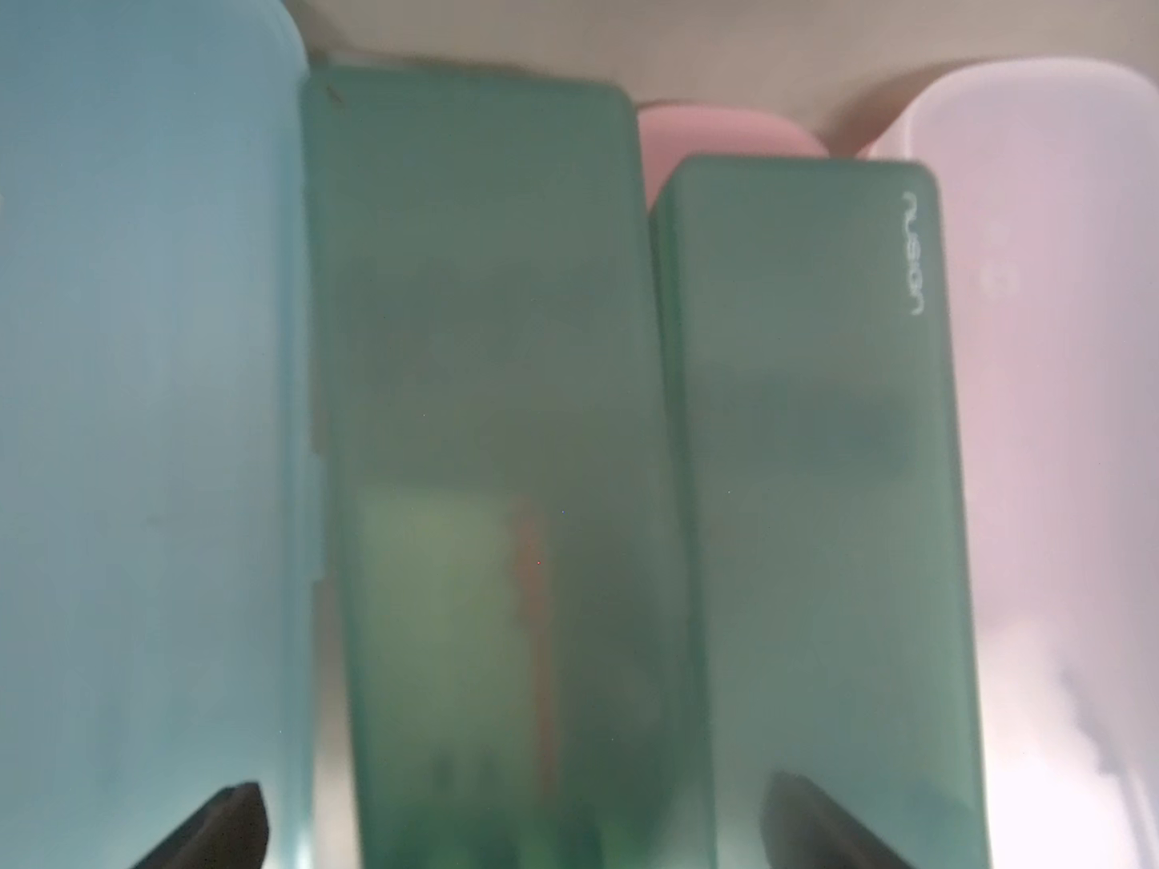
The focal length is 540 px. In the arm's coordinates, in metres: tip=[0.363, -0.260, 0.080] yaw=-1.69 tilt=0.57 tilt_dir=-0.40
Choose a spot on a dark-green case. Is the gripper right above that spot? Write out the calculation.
Dark-green case: pixel (810, 500)
Going straight down, the gripper lands at: (512, 777)
Gap right in the picture ≈ 0.068 m
Gap up in the picture ≈ 0.051 m
Picture right, in the arm's axes = (cos(yaw), sin(yaw)) = (cos(-1.69), sin(-1.69)) = (-0.119, -0.993)
Picture up, in the arm's axes = (-sin(yaw), cos(yaw)) = (0.993, -0.119)
Move = gap right · picture right + gap up · picture up = 0.068 · (-0.119, -0.993) + 0.051 · (0.993, -0.119) = (0.043, -0.074) m
Target = tip + move = (0.363, -0.260) + (0.043, -0.074) = (0.406, -0.334) m
Distance to move = √(0.043² + (-0.074)²) = 0.086 m
Lined up (within 0.02 m)? 0.086 ≥ 0.02, so no
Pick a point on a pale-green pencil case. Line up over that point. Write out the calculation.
Pale-green pencil case: pixel (479, 415)
Going straight down, the gripper lands at: (512, 777)
Gap right in the picture ≈ -0.006 m
Gap up in the picture ≈ 0.067 m
Picture right, in the arm's axes = (cos(yaw), sin(yaw)) = (cos(-1.69), sin(-1.69)) = (-0.119, -0.993)
Picture up, in the arm's axes = (-sin(yaw), cos(yaw)) = (0.993, -0.119)
Move = gap right · picture right + gap up · picture up = -0.006 · (-0.119, -0.993) + 0.067 · (0.993, -0.119) = (0.067, -0.002) m
Target = tip + move = (0.363, -0.260) + (0.067, -0.002) = (0.430, -0.262) m
Distance to move = √(0.067² + (-0.002)²) = 0.067 m
Lined up before moving (within 0.02 m)? 0.067 ≥ 0.02, so no
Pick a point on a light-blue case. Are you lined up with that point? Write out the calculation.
Light-blue case: pixel (54, 415)
Going straight down, the gripper lands at: (512, 777)
Gap right in the picture ≈ -0.096 m
Gap up in the picture ≈ 0.069 m
Picture right, in the arm's axes = (cos(yaw), sin(yaw)) = (cos(-1.69), sin(-1.69)) = (-0.119, -0.993)
Picture up, in the arm's axes = (-sin(yaw), cos(yaw)) = (0.993, -0.119)
Move = gap right · picture right + gap up · picture up = -0.096 · (-0.119, -0.993) + 0.069 · (0.993, -0.119) = (0.080, 0.087) m
Target = tip + move = (0.363, -0.260) + (0.080, 0.087) = (0.443, -0.173) m
Distance to move = √(0.080² + 0.087²) = 0.118 m
Lined up (within 0.02 m)? 0.118 ≥ 0.02, so no
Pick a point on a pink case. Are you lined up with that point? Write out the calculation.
Pink case: pixel (719, 129)
Going straight down, the gripper lands at: (512, 777)
Gap right in the picture ≈ 0.066 m
Gap up in the picture ≈ 0.153 m
Picture right, in the arm's axes = (cos(yaw), sin(yaw)) = (cos(-1.69), sin(-1.69)) = (-0.119, -0.993)
Picture up, in the arm's axes = (-sin(yaw), cos(yaw)) = (0.993, -0.119)
Move = gap right · picture right + gap up · picture up = 0.066 · (-0.119, -0.993) + 0.153 · (0.993, -0.119) = (0.144, -0.084) m
Target = tip + move = (0.363, -0.260) + (0.144, -0.084) = (0.507, -0.344) m
Distance to move = √(0.144² + (-0.084)²) = 0.167 m
Lined up (within 0.02 m)? 0.167 ≥ 0.02, so no
